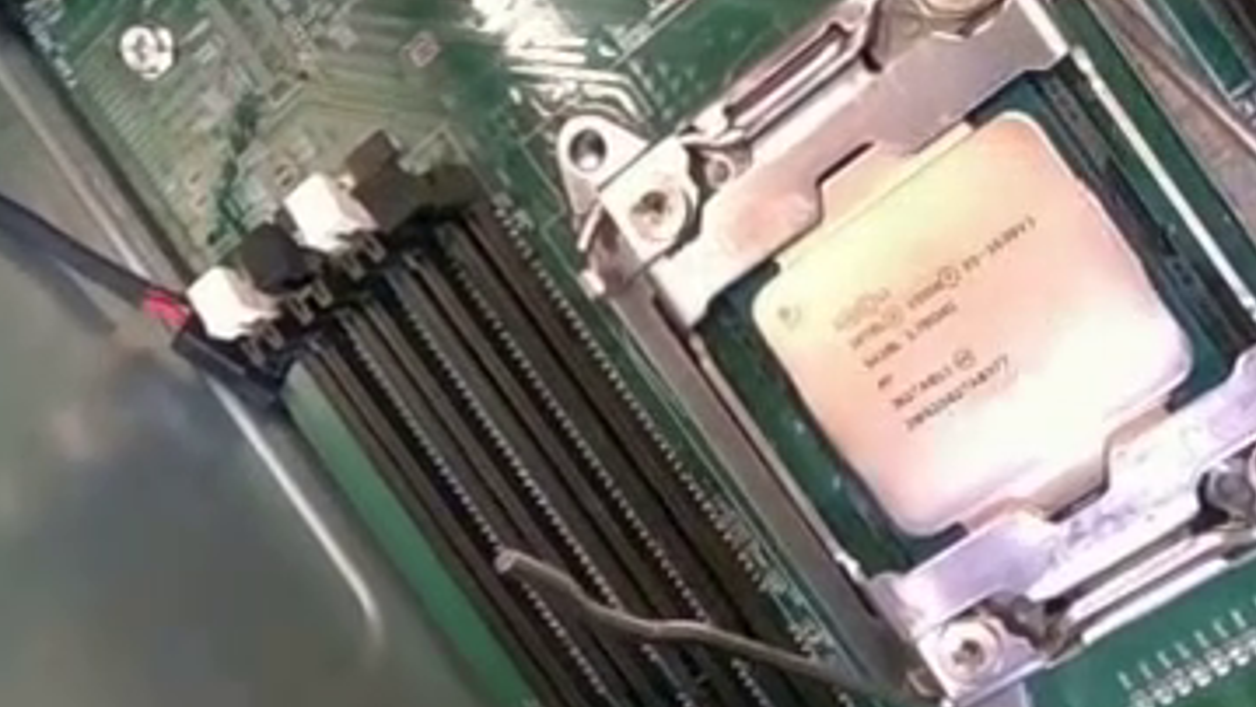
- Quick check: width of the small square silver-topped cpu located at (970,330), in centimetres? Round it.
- 4 centimetres
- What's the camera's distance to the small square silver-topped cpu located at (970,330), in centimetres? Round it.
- 17 centimetres
